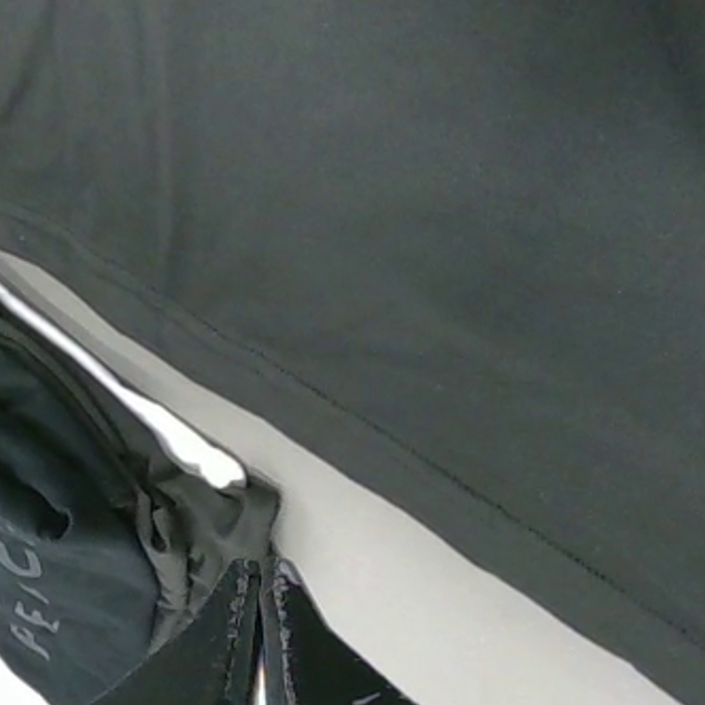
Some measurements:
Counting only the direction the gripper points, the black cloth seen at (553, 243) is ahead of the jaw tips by 7.0 centimeters.
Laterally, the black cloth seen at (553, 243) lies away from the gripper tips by 6.2 centimeters to the right.
